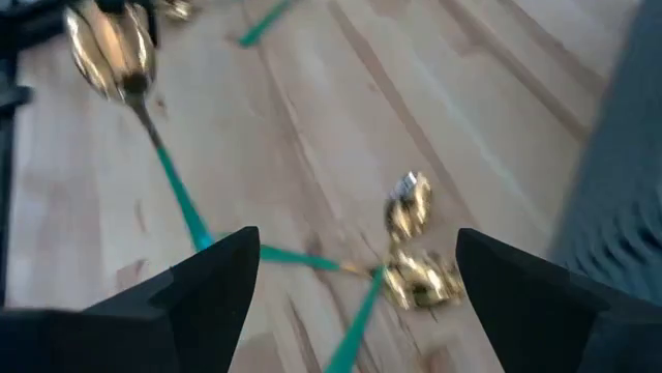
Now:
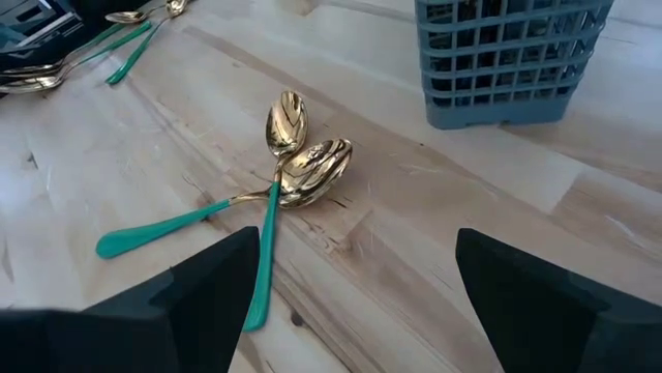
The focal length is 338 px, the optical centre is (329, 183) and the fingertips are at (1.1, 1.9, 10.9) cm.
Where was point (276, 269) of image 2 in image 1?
[362, 346]
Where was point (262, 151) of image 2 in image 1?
[377, 217]
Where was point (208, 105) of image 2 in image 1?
[336, 128]
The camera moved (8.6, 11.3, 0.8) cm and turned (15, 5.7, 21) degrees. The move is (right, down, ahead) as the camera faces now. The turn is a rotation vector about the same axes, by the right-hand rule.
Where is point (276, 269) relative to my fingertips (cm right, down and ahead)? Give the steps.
In image 1: (362, 346)
Lens distortion: small
With the camera's turn undone = (362, 346) rotated by (-15, -5.7, -21) degrees = (415, 446)
Parallax in y = 446 - 269 = 177 px
Pixels from centre = 446 - 183 = 263 px
Depth = (focal length × move down - pixels from centre × move ahead) / parallax = (338 × 11.3 - 263 × 0.8) / 177 = (3819.4 - 210.4) / 177 = 3609 / 177 = 20.4 cm
Right of the camera = (x - centre x) × depth / focal length = (276 - 329) × 20.4 / 338 = -3.2 cm
Down from the camera = (y - centre y) × depth / focal length = (269 - 183) × 20.4 / 338 = 5.2 cm
From the fingertips = (right, down, depth) - fingertips = (-3.2, 5.2, 20.4) - (1.1, 1.9, 10.9) = (-4.3, 3.3, 9.5) cm
Would closing now pinch that exact spot? no
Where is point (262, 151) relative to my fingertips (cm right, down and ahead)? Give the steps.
In image 1: (377, 217)
Lens distortion: small
With the camera's turn undone = (377, 217) rotated by (-15, -5.7, -21) degrees = (371, 293)
Parallax in y = 293 - 151 = 142 px
Pixels from centre = 293 - 183 = 110 px
Depth = (focal length × move down - pixels from centre × move ahead) / parallax = (338 × 11.3 - 110 × 0.8) / 142 = (3819.4 - 88) / 142 = 3731.4 / 142 = 26.3 cm
Right of the camera = (x - centre x) × depth / focal length = (262 - 329) × 26.3 / 338 = -5.2 cm
Down from the camera = (y - centre y) × depth / focal length = (151 - 183) × 26.3 / 338 = -2.5 cm
From the fingertips = (right, down, depth) - fingertips = (-5.2, -2.5, 26.3) - (1.1, 1.9, 10.9) = (-6.3, -4.4, 15.4) cm
Would closing now pinch that exact spot? no
